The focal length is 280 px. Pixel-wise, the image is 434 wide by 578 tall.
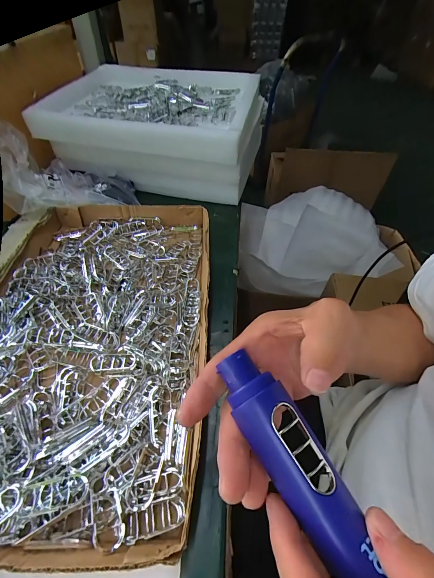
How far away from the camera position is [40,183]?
45.5cm

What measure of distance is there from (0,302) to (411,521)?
470 mm

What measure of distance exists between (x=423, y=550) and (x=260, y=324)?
0.141 meters

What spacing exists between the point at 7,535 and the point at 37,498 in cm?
3.0

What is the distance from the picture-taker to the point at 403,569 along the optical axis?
0.427 ft

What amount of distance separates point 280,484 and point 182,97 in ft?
2.089

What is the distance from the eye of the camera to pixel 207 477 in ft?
0.855

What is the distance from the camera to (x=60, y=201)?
1.435 ft

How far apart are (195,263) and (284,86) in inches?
58.49

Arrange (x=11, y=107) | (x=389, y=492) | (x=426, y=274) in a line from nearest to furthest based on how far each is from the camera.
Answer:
(x=389, y=492) → (x=426, y=274) → (x=11, y=107)

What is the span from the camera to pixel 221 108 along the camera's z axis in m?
0.545

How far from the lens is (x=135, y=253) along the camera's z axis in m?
0.428

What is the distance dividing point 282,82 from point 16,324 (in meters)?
1.603

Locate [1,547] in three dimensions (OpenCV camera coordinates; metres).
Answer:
(-0.159, 0.191, 0.210)

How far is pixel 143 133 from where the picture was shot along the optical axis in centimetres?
45.2

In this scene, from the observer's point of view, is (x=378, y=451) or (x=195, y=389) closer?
(x=195, y=389)

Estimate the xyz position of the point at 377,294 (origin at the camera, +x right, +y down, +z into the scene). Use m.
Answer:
(0.396, 0.013, 0.699)

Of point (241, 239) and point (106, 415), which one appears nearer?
point (106, 415)

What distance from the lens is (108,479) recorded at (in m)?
0.243

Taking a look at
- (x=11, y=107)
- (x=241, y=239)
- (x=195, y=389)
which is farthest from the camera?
(x=241, y=239)

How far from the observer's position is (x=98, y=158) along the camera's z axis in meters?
0.516

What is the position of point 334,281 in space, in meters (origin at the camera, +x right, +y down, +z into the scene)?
(0.302, -0.019, 0.730)

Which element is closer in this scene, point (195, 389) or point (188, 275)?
point (195, 389)
